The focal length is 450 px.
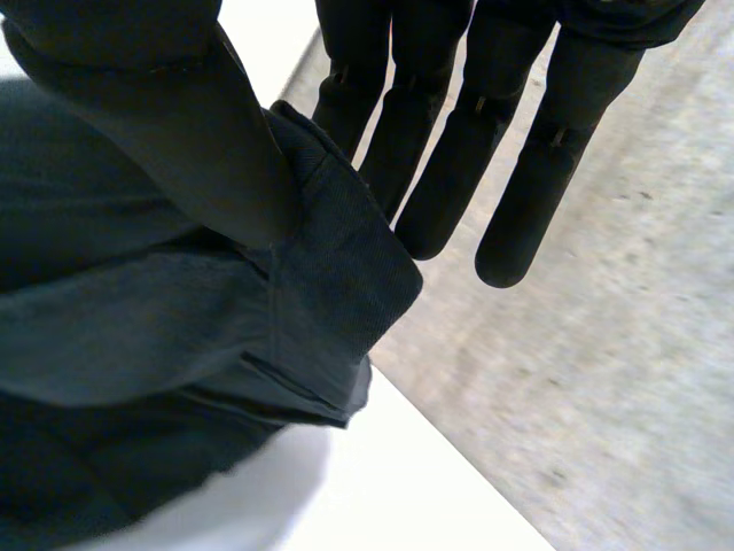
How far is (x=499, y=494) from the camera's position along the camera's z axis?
61.5cm

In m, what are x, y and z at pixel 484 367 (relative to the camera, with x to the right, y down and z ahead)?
(0.174, 0.137, 0.645)

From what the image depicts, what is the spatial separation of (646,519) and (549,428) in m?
0.139

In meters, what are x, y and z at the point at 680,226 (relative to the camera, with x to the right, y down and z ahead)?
(0.380, -0.054, 0.535)

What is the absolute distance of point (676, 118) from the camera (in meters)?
0.546

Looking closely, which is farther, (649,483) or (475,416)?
(475,416)

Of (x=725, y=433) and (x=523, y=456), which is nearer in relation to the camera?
(x=725, y=433)

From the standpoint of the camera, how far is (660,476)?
20.71 inches

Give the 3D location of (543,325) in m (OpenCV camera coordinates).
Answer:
(0.243, 0.072, 0.608)

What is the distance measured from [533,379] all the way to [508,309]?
0.327 ft

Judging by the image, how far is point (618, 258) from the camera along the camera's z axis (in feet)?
1.862

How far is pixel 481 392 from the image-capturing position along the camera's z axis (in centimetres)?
64.5

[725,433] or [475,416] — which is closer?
[725,433]

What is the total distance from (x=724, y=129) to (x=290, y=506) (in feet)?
2.041

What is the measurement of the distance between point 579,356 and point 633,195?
0.215 metres

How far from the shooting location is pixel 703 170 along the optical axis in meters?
0.527

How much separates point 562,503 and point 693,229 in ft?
1.236

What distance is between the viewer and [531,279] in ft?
2.039

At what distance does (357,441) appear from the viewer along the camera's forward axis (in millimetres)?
528

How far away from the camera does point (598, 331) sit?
0.573 metres

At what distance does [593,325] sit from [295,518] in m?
0.427
